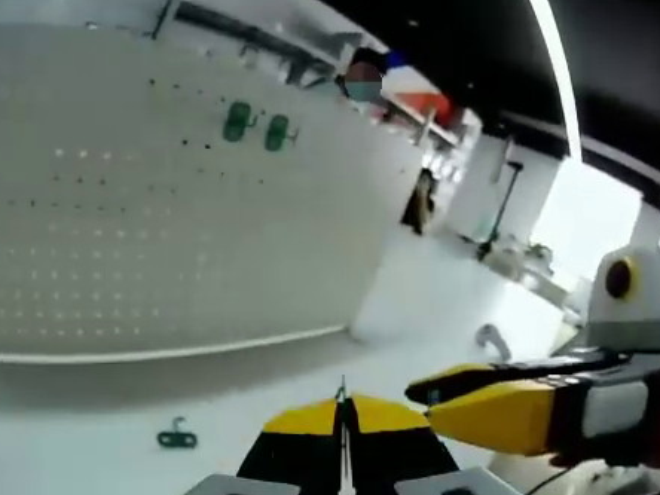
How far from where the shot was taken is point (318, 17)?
8.442ft

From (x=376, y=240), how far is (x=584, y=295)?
510.3 cm

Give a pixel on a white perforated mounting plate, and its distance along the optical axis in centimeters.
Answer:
[158,229], 30.5 centimeters

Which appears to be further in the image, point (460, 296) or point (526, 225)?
point (526, 225)

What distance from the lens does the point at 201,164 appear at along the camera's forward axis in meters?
0.30

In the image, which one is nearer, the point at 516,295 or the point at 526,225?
the point at 516,295

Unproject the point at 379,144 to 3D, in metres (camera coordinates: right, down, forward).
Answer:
(0.075, -0.155, 0.456)

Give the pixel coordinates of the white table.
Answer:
(37, 482)

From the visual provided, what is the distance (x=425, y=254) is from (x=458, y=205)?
3.83 m

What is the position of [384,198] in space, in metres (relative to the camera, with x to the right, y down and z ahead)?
(0.090, -0.082, 0.517)

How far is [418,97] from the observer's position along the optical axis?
13.030 ft

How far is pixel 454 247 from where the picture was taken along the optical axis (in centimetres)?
202.9

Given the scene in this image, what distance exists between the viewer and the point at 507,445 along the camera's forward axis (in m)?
0.08

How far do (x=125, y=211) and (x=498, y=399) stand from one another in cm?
33.6

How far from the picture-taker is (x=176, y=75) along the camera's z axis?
9.58 inches

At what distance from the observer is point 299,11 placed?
243.5 centimetres

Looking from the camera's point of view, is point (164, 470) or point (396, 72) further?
point (396, 72)

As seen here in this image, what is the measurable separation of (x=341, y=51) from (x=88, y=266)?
296.5 centimetres

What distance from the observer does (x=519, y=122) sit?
13.574ft
